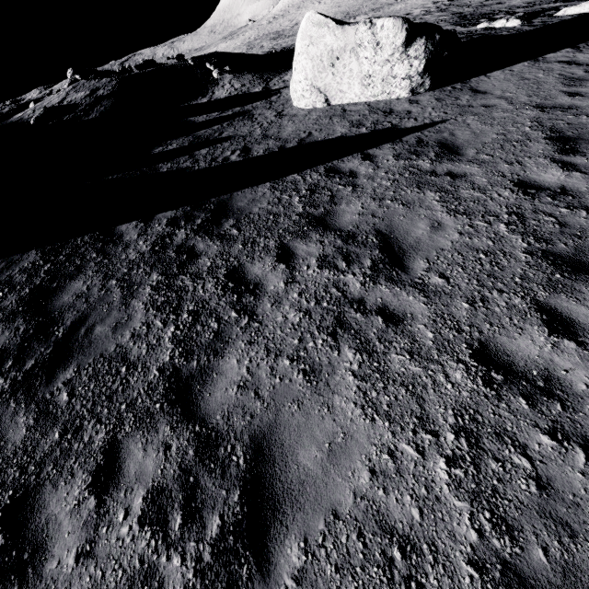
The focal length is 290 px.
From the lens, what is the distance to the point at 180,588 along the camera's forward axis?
8.89ft

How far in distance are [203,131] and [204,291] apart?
961 centimetres

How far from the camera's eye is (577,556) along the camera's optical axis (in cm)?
237

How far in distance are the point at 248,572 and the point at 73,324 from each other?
4853 millimetres

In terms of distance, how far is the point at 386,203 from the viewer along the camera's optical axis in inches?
241

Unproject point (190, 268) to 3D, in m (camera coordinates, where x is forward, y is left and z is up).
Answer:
(5.84, 2.05, 0.52)

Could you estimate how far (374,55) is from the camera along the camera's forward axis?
9.66 m

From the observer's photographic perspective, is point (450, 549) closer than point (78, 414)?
Yes

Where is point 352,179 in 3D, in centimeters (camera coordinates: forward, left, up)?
(710, -139, 278)

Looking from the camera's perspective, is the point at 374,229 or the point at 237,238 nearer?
the point at 374,229

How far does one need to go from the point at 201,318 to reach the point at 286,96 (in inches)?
515

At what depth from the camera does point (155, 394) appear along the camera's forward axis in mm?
4117

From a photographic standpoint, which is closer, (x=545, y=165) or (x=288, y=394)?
(x=288, y=394)

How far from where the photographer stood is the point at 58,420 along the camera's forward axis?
4.10 metres

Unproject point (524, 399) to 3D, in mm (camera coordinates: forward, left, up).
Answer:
(3197, -2493, -1144)

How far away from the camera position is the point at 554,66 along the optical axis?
9.49m

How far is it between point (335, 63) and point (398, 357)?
1096 centimetres

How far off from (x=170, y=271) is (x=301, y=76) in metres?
9.40

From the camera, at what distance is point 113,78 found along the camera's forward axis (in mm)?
19062

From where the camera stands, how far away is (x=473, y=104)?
874cm

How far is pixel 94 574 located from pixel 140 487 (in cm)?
76

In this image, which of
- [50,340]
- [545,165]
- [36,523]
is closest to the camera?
[36,523]

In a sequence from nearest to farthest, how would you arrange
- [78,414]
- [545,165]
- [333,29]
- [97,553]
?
1. [97,553]
2. [78,414]
3. [545,165]
4. [333,29]
